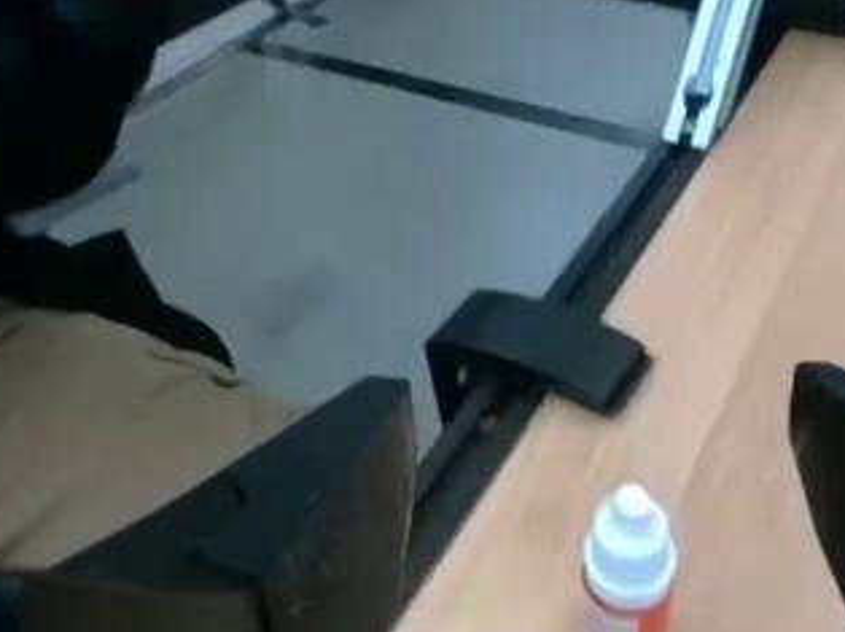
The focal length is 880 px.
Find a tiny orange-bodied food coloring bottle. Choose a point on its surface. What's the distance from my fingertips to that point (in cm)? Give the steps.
Where the fingertips would meet: at (608, 394), depth ≈ 10.9 cm
Tiny orange-bodied food coloring bottle: at (631, 541), depth ≈ 16.2 cm
Ahead = object depth - fingertip depth = 16.2 - 10.9 = 5.3 cm
Right of the fingertips ≈ 0.9 cm
Down from the fingertips ≈ 3.7 cm
Total distance = sqrt(ahead^2 + right^2 + down^2) = sqrt(5.3^2 + 0.9^2 + 3.7^2) = 6.5 cm
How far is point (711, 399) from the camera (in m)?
0.24
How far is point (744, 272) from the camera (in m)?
0.28
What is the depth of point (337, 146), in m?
1.82
